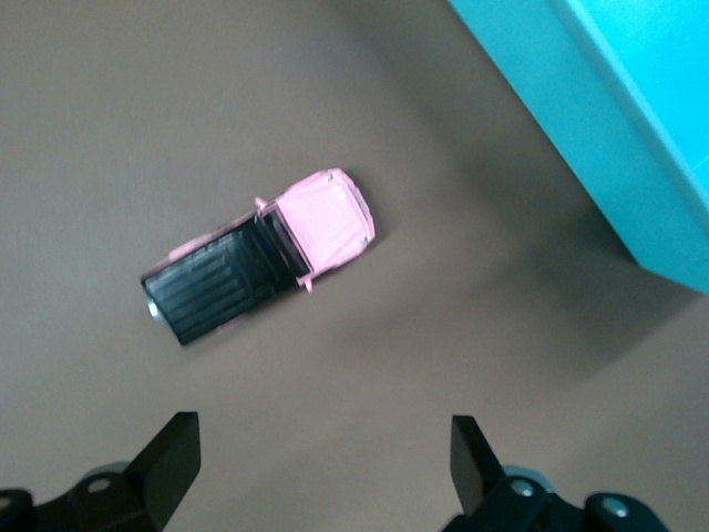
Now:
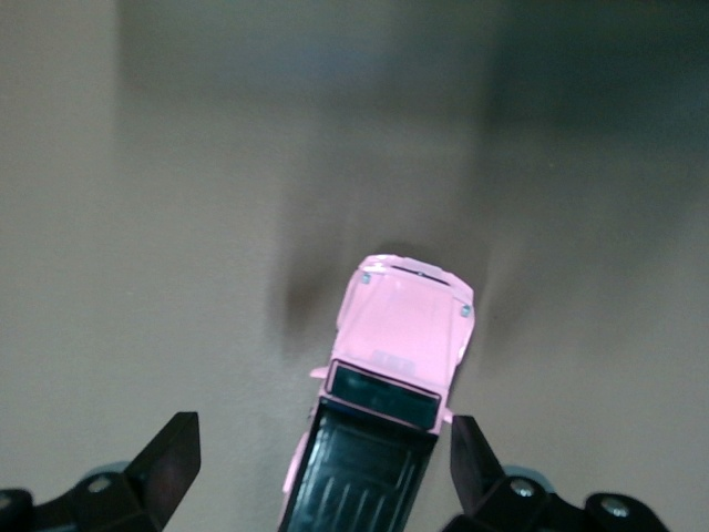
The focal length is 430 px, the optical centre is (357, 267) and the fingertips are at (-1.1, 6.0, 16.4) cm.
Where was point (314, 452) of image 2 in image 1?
[226, 237]
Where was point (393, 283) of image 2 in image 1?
[339, 193]
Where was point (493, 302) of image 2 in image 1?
[378, 255]
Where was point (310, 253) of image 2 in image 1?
[300, 139]
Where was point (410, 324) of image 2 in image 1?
[332, 222]
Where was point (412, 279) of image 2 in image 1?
[351, 201]
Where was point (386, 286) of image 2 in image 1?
[334, 191]
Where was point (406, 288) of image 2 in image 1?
[343, 201]
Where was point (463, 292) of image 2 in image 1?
[370, 231]
